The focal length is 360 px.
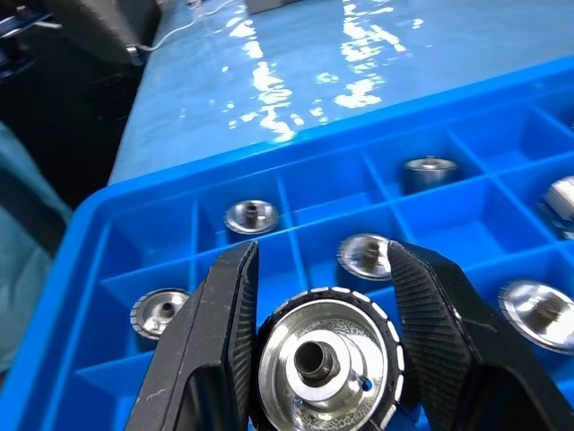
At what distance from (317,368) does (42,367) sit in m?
0.124

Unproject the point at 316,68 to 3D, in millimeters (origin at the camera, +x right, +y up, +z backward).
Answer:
(41, 177, -411)

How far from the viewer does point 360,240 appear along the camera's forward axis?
0.176m

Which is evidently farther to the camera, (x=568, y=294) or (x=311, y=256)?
(x=311, y=256)

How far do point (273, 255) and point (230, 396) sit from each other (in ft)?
0.404

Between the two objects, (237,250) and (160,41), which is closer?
(237,250)

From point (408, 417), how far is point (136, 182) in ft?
0.607

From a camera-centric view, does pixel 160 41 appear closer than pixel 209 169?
No

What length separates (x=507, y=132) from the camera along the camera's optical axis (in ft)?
0.677

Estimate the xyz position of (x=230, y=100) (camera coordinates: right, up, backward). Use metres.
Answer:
(-0.059, 0.138, -0.405)

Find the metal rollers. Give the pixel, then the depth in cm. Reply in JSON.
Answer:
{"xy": [325, 359], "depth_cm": 7.6}

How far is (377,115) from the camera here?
20.2cm

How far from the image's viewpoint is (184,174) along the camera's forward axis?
0.669ft

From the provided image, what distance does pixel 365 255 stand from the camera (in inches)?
6.71

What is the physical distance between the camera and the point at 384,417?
0.074 meters

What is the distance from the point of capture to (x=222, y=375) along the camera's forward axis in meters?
0.061

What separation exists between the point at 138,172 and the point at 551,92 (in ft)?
1.059

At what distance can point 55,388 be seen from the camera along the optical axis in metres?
0.141
